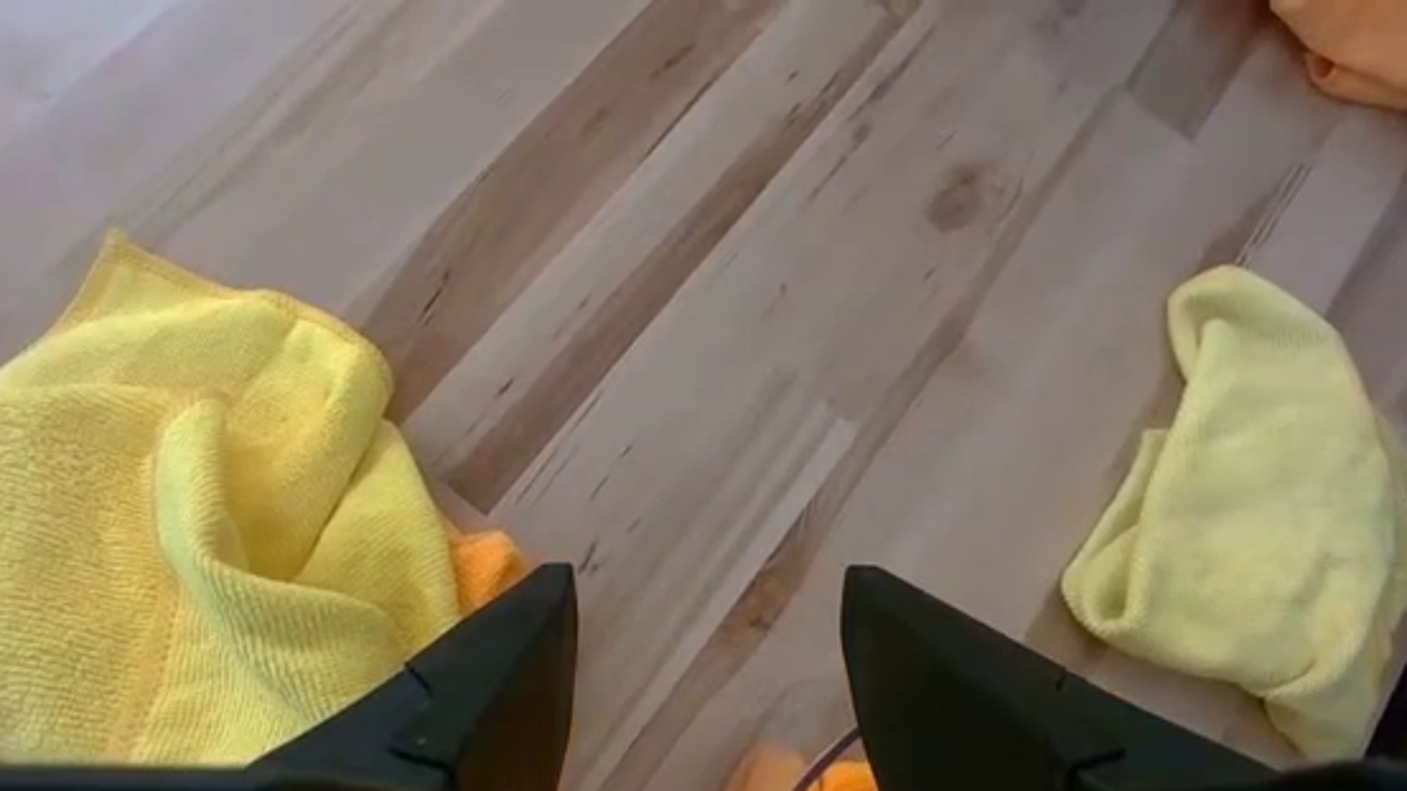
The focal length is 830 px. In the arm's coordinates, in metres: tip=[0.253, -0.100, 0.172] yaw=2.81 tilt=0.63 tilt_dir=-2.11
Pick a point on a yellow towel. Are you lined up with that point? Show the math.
Yellow towel: pixel (1258, 560)
Where the gripper would land if it went straight down: (595, 656)
Gap right in the picture ≈ 0.232 m
Gap up in the picture ≈ 0.032 m
Picture right, in the arm's axes = (cos(yaw), sin(yaw)) = (cos(2.81), sin(2.81)) = (-0.946, 0.326)
Picture up, in the arm's axes = (-sin(yaw), cos(yaw)) = (-0.326, -0.946)
Move = gap right × picture right + gap up × picture up = 0.232 × (-0.946, 0.326) + 0.032 × (-0.326, -0.946) = (-0.230, 0.045) m
Goal = tip + move = (0.253, -0.100) + (-0.230, 0.045) = (0.023, -0.055) m
Distance to move = √((-0.230)² + 0.045²) = 0.234 m
Lined up (within 0.02 m)? 0.234 ≥ 0.02, so no
